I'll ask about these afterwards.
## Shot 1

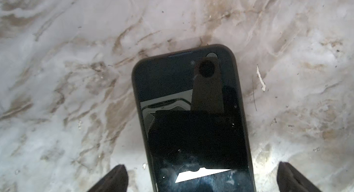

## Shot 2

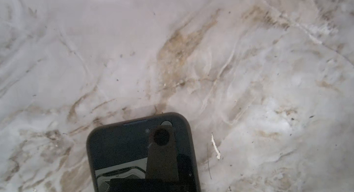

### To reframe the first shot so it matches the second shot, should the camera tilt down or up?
up

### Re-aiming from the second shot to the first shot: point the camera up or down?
down

